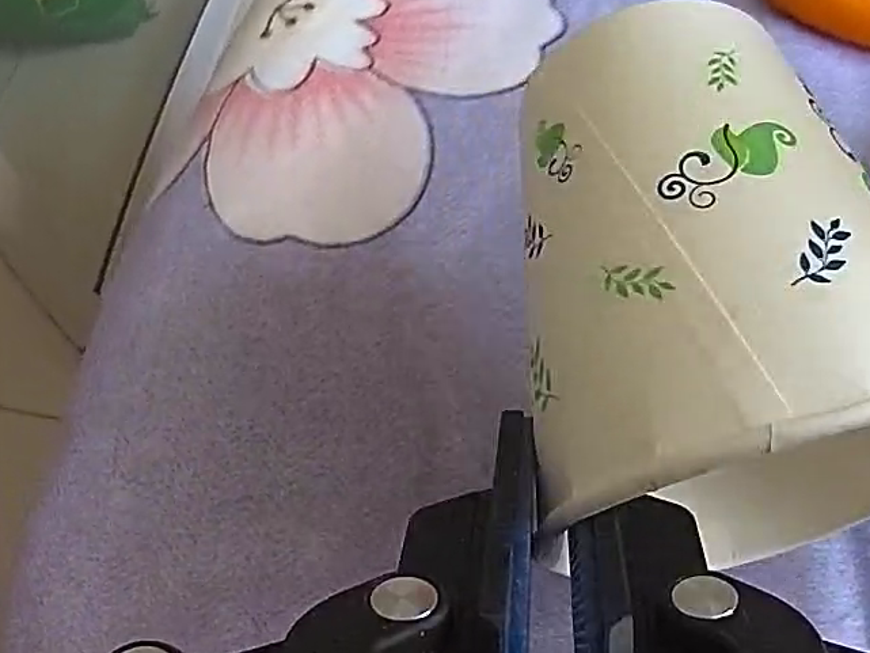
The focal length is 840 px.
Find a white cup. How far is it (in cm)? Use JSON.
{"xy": [744, 342], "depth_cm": 9.4}
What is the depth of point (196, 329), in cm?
18.2
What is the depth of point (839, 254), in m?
0.101
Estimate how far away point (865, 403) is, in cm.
8.6
